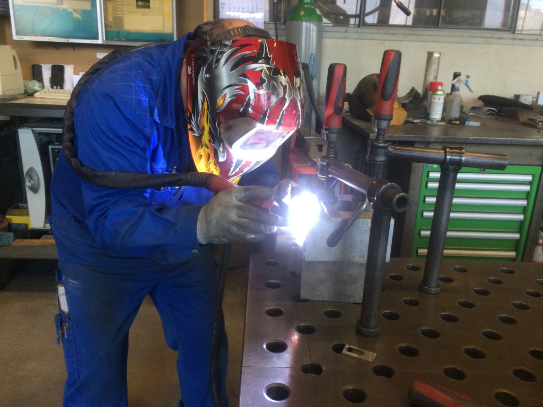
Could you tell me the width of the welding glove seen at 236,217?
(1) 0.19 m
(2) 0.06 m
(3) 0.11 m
3
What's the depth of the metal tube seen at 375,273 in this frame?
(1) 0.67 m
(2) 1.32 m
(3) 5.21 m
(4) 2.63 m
2
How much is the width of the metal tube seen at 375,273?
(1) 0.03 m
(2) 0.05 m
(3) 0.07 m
1
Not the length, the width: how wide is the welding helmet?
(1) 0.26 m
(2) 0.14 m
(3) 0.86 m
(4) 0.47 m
1
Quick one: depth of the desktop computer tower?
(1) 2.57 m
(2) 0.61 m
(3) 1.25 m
1
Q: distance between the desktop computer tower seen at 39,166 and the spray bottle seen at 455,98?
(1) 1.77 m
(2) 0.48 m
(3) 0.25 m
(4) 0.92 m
1
